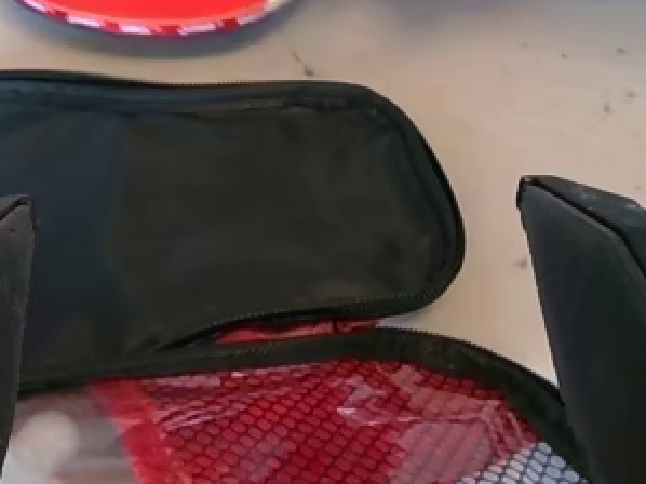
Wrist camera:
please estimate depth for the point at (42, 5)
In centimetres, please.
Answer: 35.3
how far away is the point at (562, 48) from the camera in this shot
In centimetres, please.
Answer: 35.8
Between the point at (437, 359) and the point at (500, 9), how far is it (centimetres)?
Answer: 18.6
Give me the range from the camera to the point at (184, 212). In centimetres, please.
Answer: 28.8
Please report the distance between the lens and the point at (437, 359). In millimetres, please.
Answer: 252
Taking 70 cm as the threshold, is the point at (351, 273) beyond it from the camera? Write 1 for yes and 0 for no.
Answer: 0
